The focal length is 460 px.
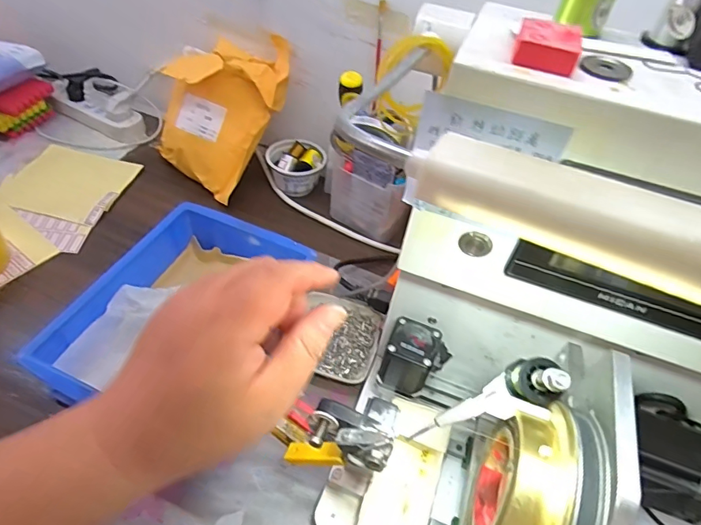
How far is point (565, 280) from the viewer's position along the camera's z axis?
0.937 ft

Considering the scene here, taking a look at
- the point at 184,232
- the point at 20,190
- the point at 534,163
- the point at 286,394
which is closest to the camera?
the point at 534,163

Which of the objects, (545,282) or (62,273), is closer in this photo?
(545,282)

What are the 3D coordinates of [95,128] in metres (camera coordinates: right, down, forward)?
(-0.417, -0.219, 0.740)

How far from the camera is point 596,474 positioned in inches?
9.54

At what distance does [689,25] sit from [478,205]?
213 millimetres

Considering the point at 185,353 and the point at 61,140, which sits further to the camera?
the point at 61,140

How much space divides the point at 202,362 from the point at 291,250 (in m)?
0.33

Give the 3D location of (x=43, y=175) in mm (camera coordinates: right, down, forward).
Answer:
(-441, -125, 646)

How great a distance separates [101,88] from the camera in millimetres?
756

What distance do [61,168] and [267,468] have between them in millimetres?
525

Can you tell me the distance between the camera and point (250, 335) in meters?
0.20

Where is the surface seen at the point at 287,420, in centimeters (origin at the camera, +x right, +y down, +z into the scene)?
(-6.0, 15.0, 43.7)

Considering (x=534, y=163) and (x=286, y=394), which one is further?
(x=286, y=394)

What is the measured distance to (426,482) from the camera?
0.41 meters

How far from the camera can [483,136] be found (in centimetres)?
24.6

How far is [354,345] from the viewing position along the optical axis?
492 millimetres

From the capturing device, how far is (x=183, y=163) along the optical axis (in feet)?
2.19

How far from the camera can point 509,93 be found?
0.744 feet

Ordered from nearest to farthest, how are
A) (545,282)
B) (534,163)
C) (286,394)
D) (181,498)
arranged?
(534,163) → (286,394) → (545,282) → (181,498)

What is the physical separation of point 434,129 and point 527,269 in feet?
0.35

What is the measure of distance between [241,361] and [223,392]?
15mm

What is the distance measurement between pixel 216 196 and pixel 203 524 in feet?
1.38
